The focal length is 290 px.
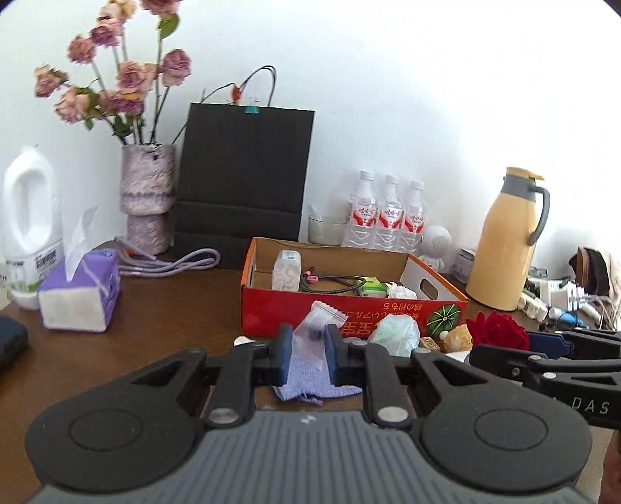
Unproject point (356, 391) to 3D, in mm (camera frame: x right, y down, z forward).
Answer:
(51, 142, 288)

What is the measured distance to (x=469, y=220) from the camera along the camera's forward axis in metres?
0.713

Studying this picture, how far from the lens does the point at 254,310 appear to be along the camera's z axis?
35.1 centimetres

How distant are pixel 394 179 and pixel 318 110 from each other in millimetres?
235

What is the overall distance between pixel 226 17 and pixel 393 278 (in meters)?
0.746

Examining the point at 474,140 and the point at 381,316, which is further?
the point at 474,140

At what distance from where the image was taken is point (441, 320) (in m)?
0.392

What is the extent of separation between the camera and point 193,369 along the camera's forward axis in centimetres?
8.0

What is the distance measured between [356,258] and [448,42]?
0.642 metres

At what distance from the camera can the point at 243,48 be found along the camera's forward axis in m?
0.533

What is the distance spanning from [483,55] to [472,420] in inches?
35.96

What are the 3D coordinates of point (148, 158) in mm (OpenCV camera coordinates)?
(-323, -203, 491)

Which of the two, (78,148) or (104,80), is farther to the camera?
(78,148)

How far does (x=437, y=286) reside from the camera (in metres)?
0.482

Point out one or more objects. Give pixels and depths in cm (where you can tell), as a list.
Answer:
- lilac cloth (311, 378): 29.0 cm
- small clear zip bag (314, 330)

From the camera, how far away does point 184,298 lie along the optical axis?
43.1cm

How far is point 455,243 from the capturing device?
2.400 ft

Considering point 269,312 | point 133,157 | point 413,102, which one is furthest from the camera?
point 413,102
